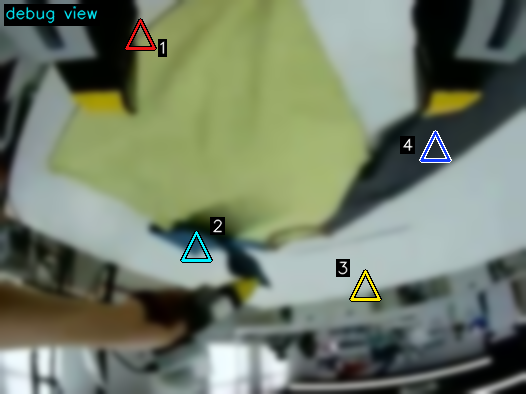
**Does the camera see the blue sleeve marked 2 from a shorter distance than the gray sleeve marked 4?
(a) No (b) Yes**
a

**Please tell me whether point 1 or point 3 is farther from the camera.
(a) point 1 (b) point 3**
b

